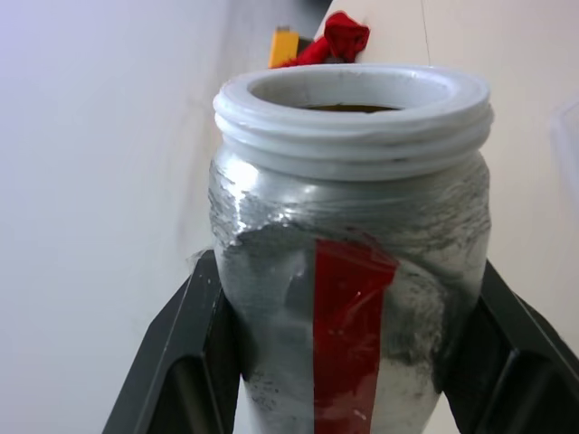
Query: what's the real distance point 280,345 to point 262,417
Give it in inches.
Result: 1.0
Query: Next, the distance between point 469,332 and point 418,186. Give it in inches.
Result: 1.2
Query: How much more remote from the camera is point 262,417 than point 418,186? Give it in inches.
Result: 0.9
